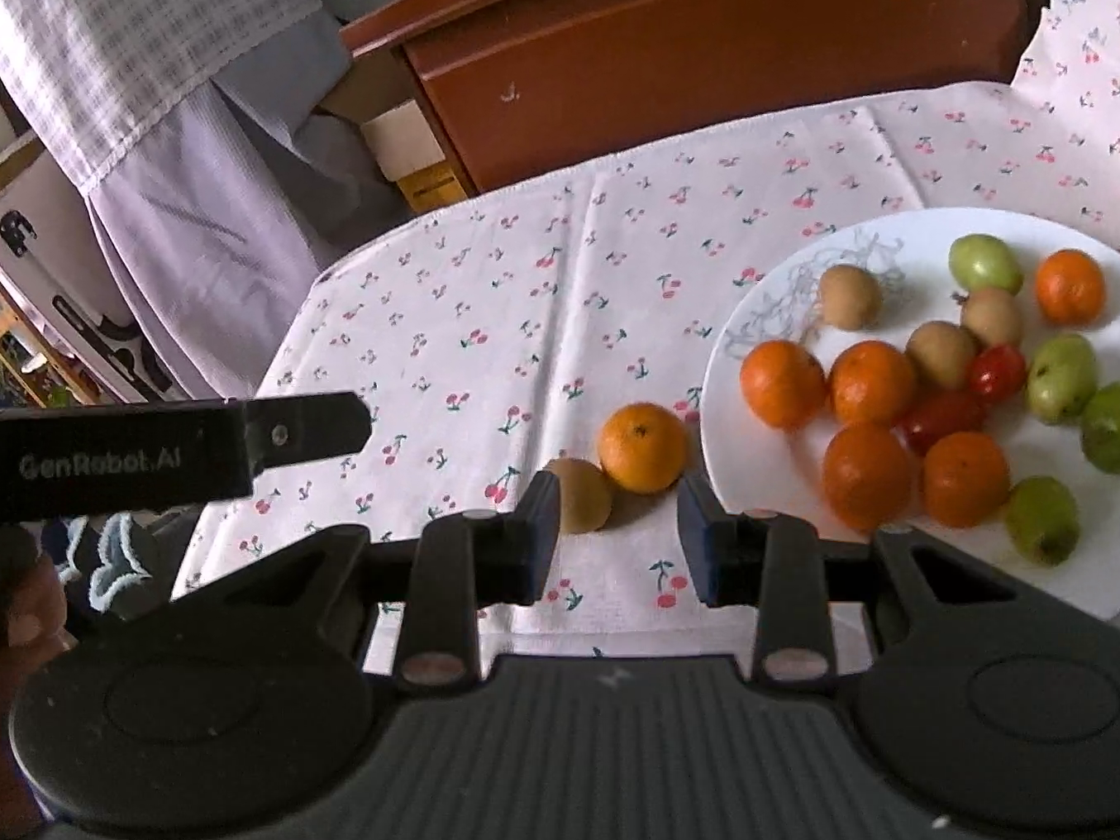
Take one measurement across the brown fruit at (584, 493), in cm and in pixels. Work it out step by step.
Real span ≈ 2.8 cm
Edges: (577, 459), (592, 531)
Span in the image = √((592 − 577)² + (531 − 459)²) = 74 px
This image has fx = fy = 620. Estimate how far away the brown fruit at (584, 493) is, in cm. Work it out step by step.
Distance = focal length × real span / span in the image = 620 × 2.8 / 74 = 23.5 cm
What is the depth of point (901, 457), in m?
0.169
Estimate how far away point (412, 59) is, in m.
0.391
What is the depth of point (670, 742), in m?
0.046
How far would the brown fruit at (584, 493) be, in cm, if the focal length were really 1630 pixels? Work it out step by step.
Distance = focal length × real span / span in the image = 1630 × 2.8 / 74 = 61.7 cm
